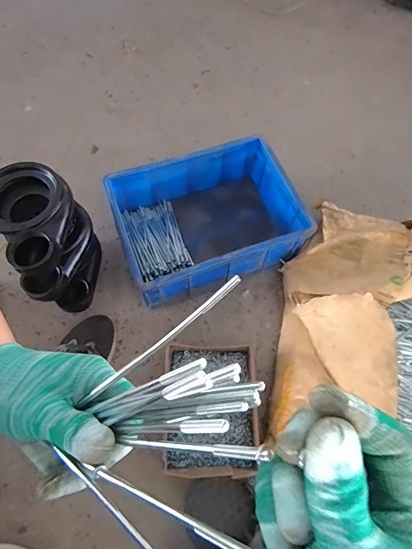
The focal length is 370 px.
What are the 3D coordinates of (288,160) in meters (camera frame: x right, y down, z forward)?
(0.226, -0.314, 1.011)

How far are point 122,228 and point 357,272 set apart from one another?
0.526 m

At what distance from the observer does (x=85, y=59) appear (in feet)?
3.672

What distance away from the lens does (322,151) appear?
1.048m

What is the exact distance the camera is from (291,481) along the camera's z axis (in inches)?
7.16

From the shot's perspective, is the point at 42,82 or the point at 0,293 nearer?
the point at 0,293

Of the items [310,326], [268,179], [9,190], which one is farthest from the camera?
[268,179]

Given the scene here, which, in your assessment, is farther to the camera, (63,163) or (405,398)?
(63,163)

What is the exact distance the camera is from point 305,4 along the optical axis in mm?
1307

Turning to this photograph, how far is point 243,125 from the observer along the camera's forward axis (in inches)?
43.28

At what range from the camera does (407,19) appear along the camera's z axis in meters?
1.291

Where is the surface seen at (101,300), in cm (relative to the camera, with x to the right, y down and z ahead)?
(-24.0, 6.0, 84.3)

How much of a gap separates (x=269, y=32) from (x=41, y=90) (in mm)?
756

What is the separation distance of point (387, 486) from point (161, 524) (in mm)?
610

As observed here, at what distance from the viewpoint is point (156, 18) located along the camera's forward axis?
4.006ft

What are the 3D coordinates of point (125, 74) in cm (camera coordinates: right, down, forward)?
(-25.1, -62.0, 113.7)

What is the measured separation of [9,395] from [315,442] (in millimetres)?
212

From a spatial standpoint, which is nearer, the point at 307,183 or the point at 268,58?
the point at 307,183

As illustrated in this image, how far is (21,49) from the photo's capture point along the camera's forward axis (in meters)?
1.191

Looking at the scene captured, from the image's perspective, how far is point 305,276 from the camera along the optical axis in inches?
32.80

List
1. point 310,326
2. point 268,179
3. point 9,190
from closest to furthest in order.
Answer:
1. point 9,190
2. point 310,326
3. point 268,179

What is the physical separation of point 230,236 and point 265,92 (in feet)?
1.704

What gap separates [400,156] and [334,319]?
59.8 centimetres
